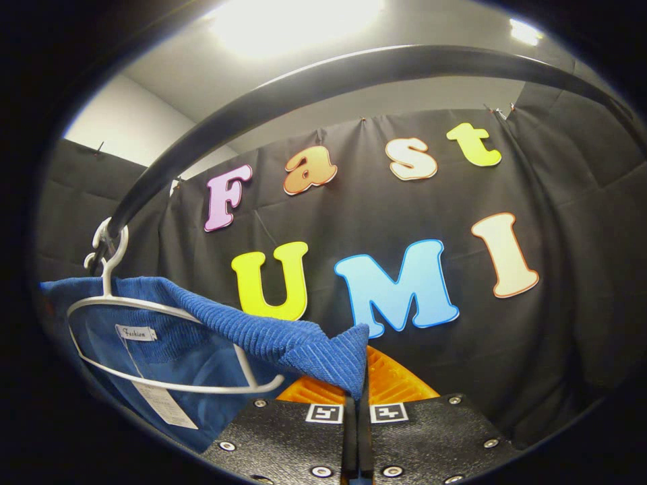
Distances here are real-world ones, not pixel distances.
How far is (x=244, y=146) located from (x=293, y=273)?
260.7 centimetres

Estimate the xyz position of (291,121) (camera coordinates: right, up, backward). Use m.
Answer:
(-0.440, 1.614, -2.172)

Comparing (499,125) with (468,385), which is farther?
(499,125)

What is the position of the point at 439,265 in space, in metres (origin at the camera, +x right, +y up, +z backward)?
(0.328, -0.075, -0.548)

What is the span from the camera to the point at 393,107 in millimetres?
1847

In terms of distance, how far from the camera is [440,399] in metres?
0.057

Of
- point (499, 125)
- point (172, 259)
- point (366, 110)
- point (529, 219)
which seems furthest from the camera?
point (366, 110)

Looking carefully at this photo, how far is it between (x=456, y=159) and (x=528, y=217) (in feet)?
1.187

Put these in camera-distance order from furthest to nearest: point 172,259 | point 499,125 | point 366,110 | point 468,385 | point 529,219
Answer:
point 366,110, point 172,259, point 499,125, point 529,219, point 468,385

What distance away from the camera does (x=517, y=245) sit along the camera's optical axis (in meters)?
0.465

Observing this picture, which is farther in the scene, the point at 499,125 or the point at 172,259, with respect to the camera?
the point at 172,259

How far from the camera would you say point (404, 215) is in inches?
25.15

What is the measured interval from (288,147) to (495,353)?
3.825ft

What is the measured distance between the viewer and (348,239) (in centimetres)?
67.0

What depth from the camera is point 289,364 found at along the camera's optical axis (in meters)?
0.105

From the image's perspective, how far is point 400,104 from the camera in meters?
1.793

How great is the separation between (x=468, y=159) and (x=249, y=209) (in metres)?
0.885

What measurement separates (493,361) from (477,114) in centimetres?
113.5

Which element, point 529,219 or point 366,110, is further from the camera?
point 366,110

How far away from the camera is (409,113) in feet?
2.484

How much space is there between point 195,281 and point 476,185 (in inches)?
47.51

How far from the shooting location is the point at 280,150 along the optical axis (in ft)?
2.906

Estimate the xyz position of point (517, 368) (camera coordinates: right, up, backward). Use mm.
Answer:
(552, -431, -323)
